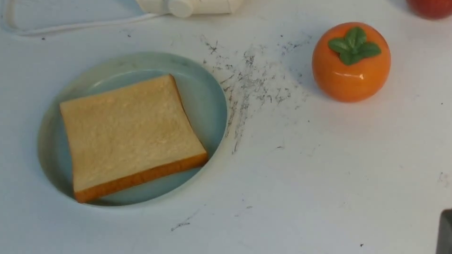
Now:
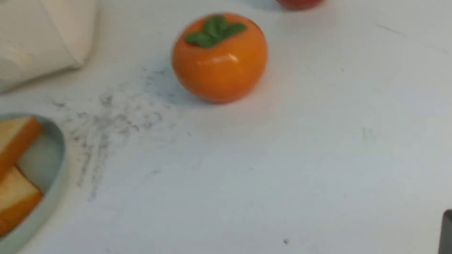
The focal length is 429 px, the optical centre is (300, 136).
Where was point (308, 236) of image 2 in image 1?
[377, 242]
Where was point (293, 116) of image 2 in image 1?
[391, 135]
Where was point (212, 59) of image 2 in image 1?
[346, 74]
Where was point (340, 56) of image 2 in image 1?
[445, 87]
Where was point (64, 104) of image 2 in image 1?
[216, 49]
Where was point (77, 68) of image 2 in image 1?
[229, 13]
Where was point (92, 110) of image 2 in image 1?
[237, 65]
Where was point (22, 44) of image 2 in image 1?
out of view
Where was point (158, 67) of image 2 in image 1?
[293, 38]
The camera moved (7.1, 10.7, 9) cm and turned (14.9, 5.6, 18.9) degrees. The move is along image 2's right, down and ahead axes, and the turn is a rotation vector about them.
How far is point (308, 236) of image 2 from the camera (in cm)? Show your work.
In image 1: (377, 242)
Lens distortion: small
With the camera's turn undone = (377, 242) rotated by (-14.9, -5.6, -18.9) degrees = (392, 339)
Parallax in y = 339 - 236 = 103 px
Pixels from centre = 339 - 136 = 203 px
Depth = (focal length * move down - pixels from centre * move ahead) / parallax = (429 * 10.7 - 203 * 9) / 103 = (4590.3 - 1827) / 103 = 2763.3 / 103 = 26.8 cm
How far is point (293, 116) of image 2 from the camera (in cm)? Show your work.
In image 1: (391, 135)
Lens distortion: small
With the camera's turn undone = (391, 135) rotated by (-14.9, -5.6, -18.9) degrees = (363, 223)
Parallax in y = 223 - 116 = 107 px
Pixels from centre = 223 - 136 = 87 px
Depth = (focal length * move down - pixels from centre * move ahead) / parallax = (429 * 10.7 - 87 * 9) / 107 = (4590.3 - 783) / 107 = 3807.3 / 107 = 35.6 cm
